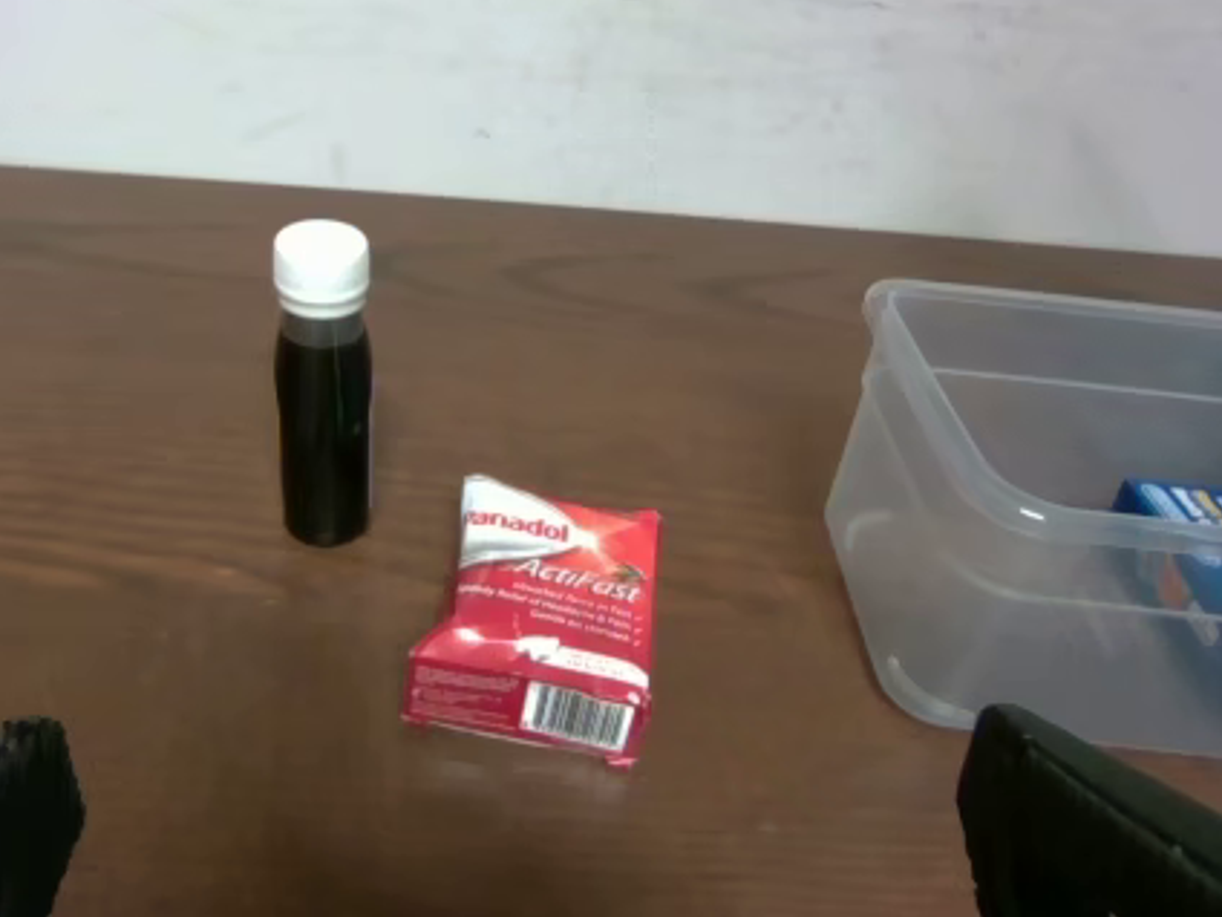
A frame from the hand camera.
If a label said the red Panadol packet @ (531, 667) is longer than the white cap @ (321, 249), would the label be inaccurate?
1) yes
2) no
2
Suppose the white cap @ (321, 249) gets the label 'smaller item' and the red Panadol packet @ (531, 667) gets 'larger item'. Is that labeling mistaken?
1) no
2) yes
1
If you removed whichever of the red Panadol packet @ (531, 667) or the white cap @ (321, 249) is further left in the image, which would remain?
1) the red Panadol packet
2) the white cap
1
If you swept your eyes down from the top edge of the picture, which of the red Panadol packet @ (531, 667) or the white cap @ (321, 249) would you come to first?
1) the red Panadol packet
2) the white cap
2
